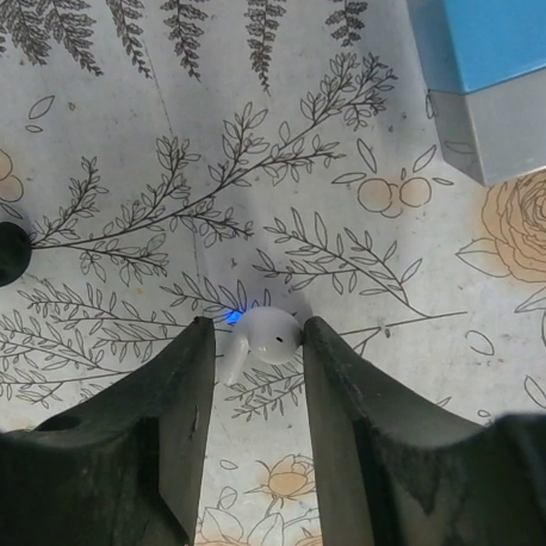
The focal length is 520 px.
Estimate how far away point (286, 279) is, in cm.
14.8
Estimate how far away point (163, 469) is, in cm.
7.0
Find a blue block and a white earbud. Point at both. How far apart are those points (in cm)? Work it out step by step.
Blue block: at (503, 24), depth ≈ 9.3 cm
White earbud: at (268, 330), depth ≈ 14.9 cm
Offset in the image plane ≈ 7.5 cm
Depth offset = 14.9 − 9.3 = 5.6 cm
Total distance = √(offset in the image plane² + depth offset²) = √(7.5² + 5.6²) = 9.4 cm
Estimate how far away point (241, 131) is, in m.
0.135
